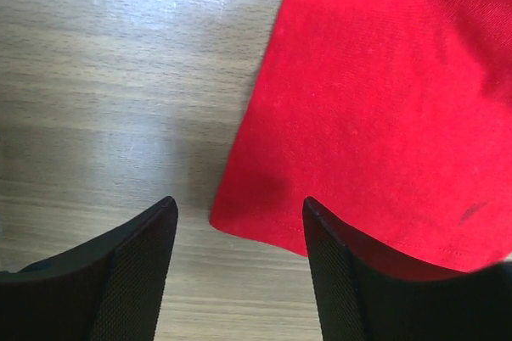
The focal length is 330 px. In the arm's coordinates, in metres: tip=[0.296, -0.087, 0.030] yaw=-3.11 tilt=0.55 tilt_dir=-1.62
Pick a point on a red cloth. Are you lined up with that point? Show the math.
Red cloth: pixel (384, 112)
Going straight down, the gripper lands at: (237, 188)
Gap right in the image ≈ 0.070 m
Gap up in the image ≈ 0.038 m
Image right, in the arm's axes = (cos(yaw), sin(yaw)) = (cos(-3.11), sin(-3.11)) = (-1.000, -0.032)
Image up, in the arm's axes = (-sin(yaw), cos(yaw)) = (0.032, -1.000)
Move = gap right * image right + gap up * image up = 0.070 * (-1.000, -0.032) + 0.038 * (0.032, -1.000) = (-0.069, -0.040) m
New position = tip + move = (0.296, -0.087) + (-0.069, -0.040) = (0.227, -0.127) m
Distance to move = sqrt((-0.069)^2 + (-0.040)^2) = 0.080 m
Lined up (within 0.02 m)? 0.080 >= 0.02, so no
